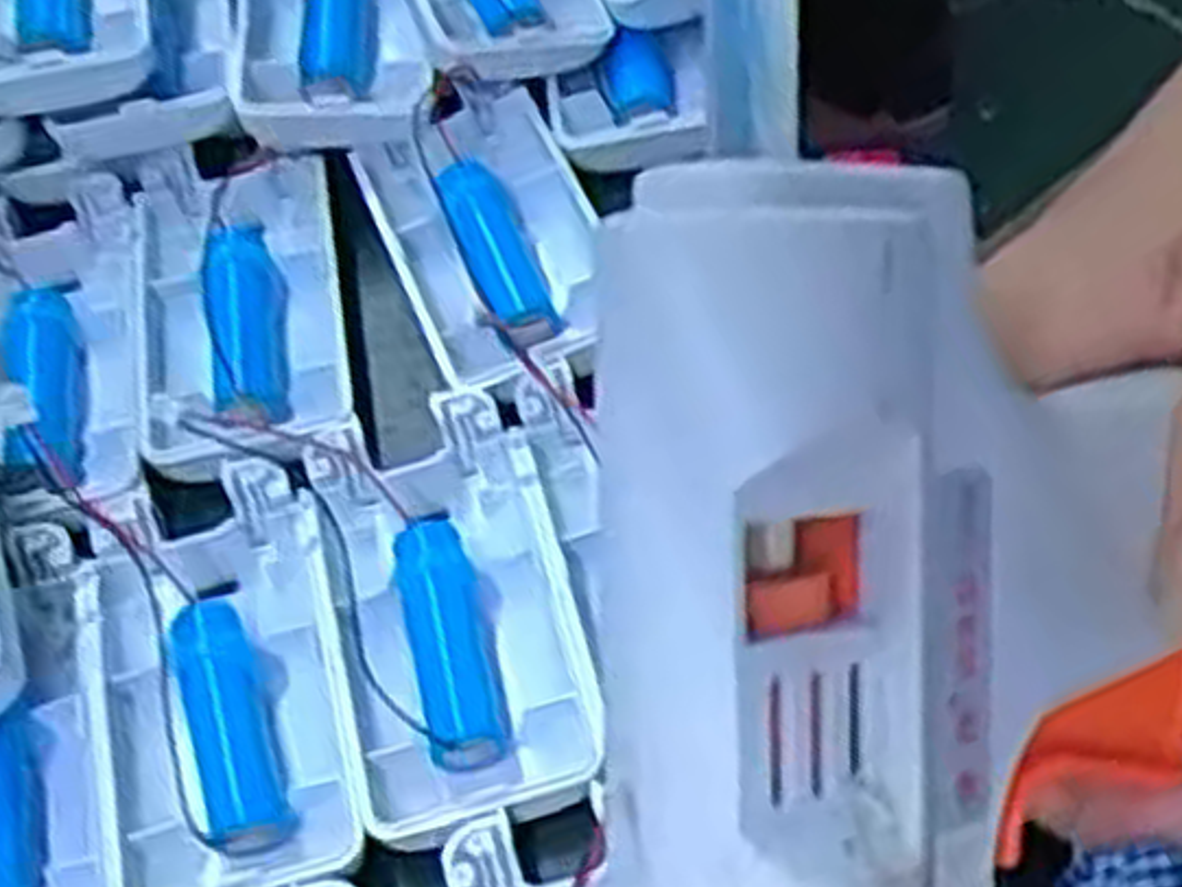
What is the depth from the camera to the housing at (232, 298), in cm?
38.0
